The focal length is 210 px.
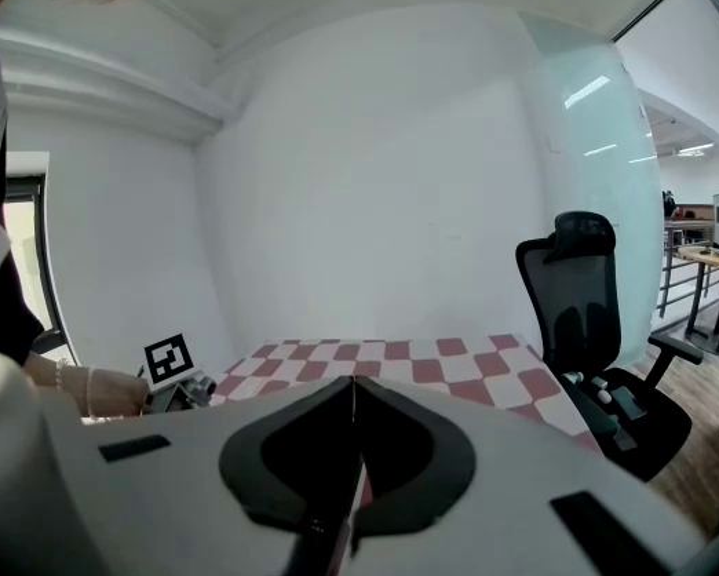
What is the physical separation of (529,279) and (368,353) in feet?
2.025

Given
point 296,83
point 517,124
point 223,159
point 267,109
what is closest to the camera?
point 517,124

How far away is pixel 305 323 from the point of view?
50.93 inches

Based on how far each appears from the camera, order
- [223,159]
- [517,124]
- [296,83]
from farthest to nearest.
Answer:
[223,159] > [296,83] > [517,124]

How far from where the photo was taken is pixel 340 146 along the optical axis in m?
0.948

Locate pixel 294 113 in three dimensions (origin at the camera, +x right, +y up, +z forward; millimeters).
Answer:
(-375, 995, 940)

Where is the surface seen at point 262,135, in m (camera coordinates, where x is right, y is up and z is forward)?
(-0.592, 0.921, 1.015)

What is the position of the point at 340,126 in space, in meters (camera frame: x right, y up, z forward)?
(-0.095, 0.848, 0.915)

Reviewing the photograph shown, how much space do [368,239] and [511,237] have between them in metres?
0.731

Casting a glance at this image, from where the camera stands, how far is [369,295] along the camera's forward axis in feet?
3.735

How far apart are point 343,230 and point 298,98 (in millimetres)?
847

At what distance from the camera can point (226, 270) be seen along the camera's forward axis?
134.6 cm

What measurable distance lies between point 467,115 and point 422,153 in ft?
1.045

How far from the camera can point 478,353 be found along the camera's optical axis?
452mm

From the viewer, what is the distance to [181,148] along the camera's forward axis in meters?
1.040

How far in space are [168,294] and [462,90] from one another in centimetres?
206.5

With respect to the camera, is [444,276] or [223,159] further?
[223,159]

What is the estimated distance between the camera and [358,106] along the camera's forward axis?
2.837 ft

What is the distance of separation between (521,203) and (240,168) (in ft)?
5.350

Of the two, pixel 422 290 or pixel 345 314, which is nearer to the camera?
pixel 422 290

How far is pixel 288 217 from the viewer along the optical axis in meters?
1.121

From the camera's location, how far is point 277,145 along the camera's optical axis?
1.015 metres

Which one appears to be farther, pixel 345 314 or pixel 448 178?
pixel 345 314
